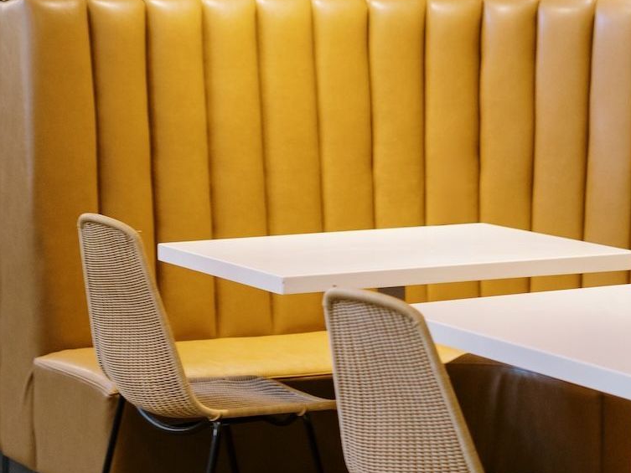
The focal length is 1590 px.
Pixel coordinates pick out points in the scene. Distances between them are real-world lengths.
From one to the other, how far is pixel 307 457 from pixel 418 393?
164 cm

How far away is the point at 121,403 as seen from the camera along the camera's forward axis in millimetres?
3518

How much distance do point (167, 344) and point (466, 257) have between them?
0.72 m

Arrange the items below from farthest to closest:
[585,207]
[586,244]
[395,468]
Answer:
[585,207] > [586,244] > [395,468]

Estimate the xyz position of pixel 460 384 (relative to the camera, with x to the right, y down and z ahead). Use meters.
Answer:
(0.38, 0.38, 4.15)

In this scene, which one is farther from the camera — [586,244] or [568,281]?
[568,281]

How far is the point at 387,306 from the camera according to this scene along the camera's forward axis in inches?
92.7

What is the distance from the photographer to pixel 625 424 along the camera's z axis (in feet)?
12.3

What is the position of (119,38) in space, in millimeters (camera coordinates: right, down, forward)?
(-530, -534, 4260)

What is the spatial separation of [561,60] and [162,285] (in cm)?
130

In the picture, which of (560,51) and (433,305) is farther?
(560,51)

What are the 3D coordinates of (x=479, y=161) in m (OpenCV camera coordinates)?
(0.48, -0.22, 4.67)

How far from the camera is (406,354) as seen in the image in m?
2.39

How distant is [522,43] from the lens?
15.1 ft

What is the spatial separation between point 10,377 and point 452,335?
6.15 ft

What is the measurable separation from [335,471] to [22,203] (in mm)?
1070

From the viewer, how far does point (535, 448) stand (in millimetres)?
4025

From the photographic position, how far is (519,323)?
8.89ft

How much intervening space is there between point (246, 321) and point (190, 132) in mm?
551

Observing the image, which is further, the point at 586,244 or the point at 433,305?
the point at 586,244

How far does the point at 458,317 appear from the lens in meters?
2.75

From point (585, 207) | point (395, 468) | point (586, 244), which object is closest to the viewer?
point (395, 468)

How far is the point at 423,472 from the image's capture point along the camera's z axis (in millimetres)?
2447
